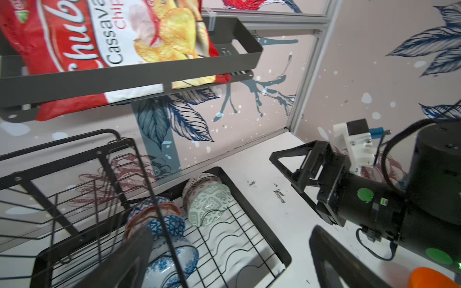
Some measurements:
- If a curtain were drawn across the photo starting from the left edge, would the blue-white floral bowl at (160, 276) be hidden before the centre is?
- yes
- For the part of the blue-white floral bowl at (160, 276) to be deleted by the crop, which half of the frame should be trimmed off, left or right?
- left
